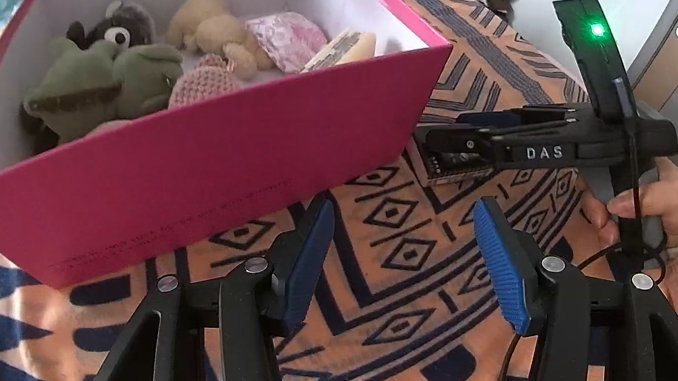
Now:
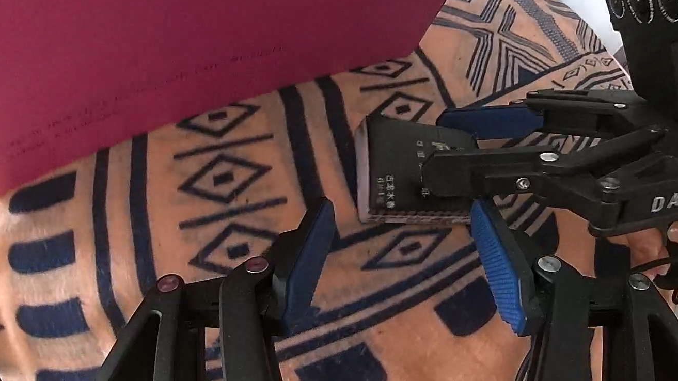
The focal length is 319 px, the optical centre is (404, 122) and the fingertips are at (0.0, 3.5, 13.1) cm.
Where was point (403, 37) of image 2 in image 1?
[390, 150]
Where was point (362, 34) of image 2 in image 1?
[351, 159]
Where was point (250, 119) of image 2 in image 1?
[268, 233]
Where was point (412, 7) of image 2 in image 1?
[390, 130]
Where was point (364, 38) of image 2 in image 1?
[354, 161]
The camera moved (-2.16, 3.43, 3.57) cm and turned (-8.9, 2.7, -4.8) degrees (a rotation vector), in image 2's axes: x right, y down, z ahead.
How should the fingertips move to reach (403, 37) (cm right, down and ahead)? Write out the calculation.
Same point in image 1: (390, 150)
Lens distortion: small
With the camera's turn undone = (390, 150) rotated by (8.9, -2.7, 4.8) degrees = (375, 98)
Shift in y = 98 - 37 = 61 px
Pixels from centre = 98 - 122 = -24 px
Depth = (focal length × move down - pixels from centre × move ahead) / shift = (319 × 3.43 - (-24) × 3.57) / 61 = (1094.17 - (-85.68)) / 61 = 1179.85 / 61 = 19.3 cm
Right of the camera = (x - centre x) × depth / focal length = (403 - 404) × 19.3 / 319 = -0.1 cm
Down from the camera = (y - centre y) × depth / focal length = (37 - 122) × 19.3 / 319 = -5.1 cm
Offset = (right, down, depth) - fingertips = (-0.1, -5.1, 19.3) - (0.0, 3.5, 13.1) = (-0.1, -8.6, 6.2) cm
Would the fingertips close on that exact spot? no
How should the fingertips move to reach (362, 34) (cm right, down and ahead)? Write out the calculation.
Same point in image 1: (351, 159)
Lens distortion: small
With the camera's turn undone = (351, 159) rotated by (8.9, -2.7, 4.8) degrees = (335, 104)
Shift in y = 104 - 34 = 70 px
Pixels from centre = 104 - 122 = -18 px
Depth = (focal length × move down - pixels from centre × move ahead) / shift = (319 × 3.43 - (-18) × 3.57) / 70 = (1094.17 - (-64.26)) / 70 = 1158.43 / 70 = 16.5 cm
Right of the camera ≈ -2.3 cm
Down from the camera ≈ -4.7 cm
Offset = (right, down, depth) - fingertips = (-2.3, -4.7, 16.5) - (0.0, 3.5, 13.1) = (-2.3, -8.2, 3.4) cm
Would the fingertips close on that exact spot? no
